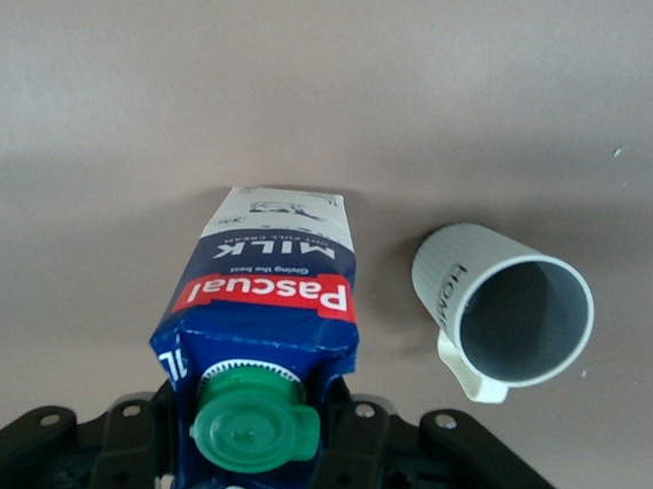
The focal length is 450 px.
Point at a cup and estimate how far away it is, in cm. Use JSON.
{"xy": [510, 306], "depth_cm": 32.1}
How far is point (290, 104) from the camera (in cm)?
31.8
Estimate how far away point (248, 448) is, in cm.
12.4
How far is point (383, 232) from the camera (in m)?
0.34
